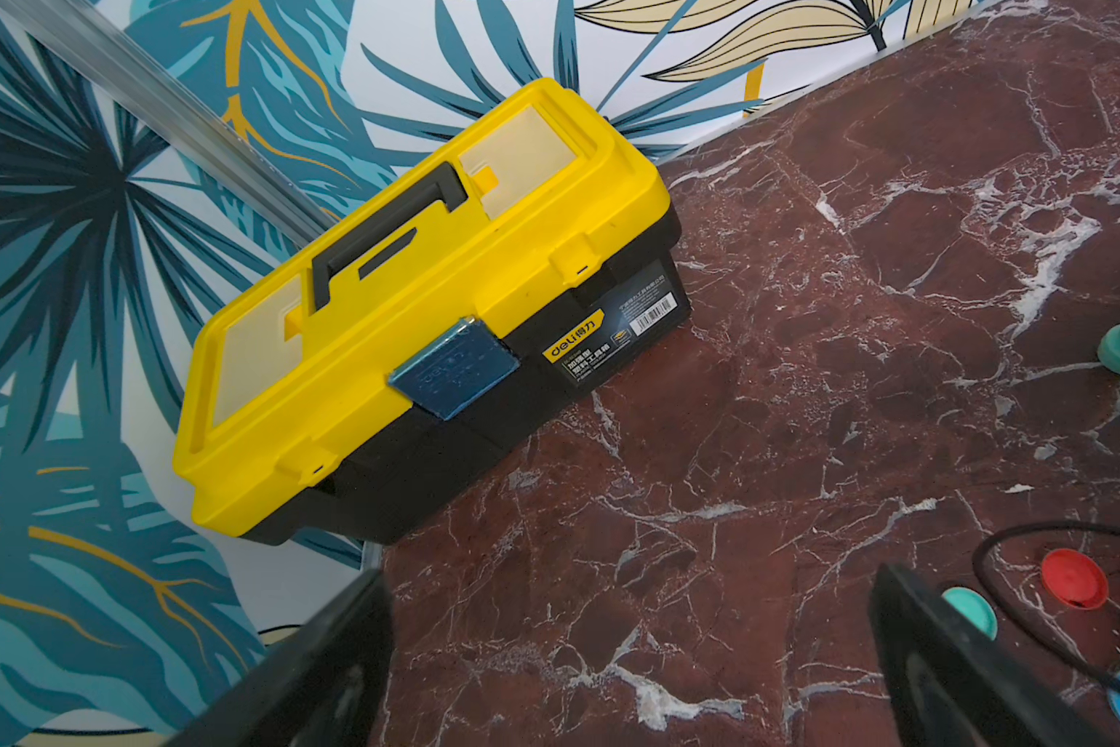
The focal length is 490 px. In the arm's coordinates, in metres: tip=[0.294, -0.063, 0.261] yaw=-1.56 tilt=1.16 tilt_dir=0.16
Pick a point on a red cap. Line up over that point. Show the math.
Red cap: pixel (1072, 575)
Going straight down, the gripper lands at: (771, 676)
Gap right in the image ≈ 0.164 m
Gap up in the image ≈ 0.037 m
Image right, in the arm's axes = (cos(yaw), sin(yaw)) = (cos(-1.56), sin(-1.56)) = (0.011, -1.000)
Image up, in the arm's axes = (-sin(yaw), cos(yaw)) = (1.000, 0.011)
Move = gap right × image right + gap up × image up = 0.164 × (0.011, -1.000) + 0.037 × (1.000, 0.011) = (0.039, -0.164) m
New position = tip + move = (0.294, -0.063) + (0.039, -0.164) = (0.333, -0.227) m
Distance to move = √(0.039² + (-0.164)²) = 0.169 m
Already lined up (within 0.02 m)? 0.169 ≥ 0.02, so no
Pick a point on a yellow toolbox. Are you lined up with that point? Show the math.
Yellow toolbox: pixel (495, 284)
Going straight down, the gripper lands at: (771, 676)
Gap right in the image ≈ -0.123 m
Gap up in the image ≈ 0.183 m
Image right, in the arm's axes = (cos(yaw), sin(yaw)) = (cos(-1.56), sin(-1.56)) = (0.011, -1.000)
Image up, in the arm's axes = (-sin(yaw), cos(yaw)) = (1.000, 0.011)
Move = gap right × image right + gap up × image up = -0.123 × (0.011, -1.000) + 0.183 × (1.000, 0.011) = (0.182, 0.125) m
New position = tip + move = (0.294, -0.063) + (0.182, 0.125) = (0.476, 0.062) m
Distance to move = √(0.182² + 0.125²) = 0.221 m
Lined up (within 0.02 m)? 0.221 ≥ 0.02, so no
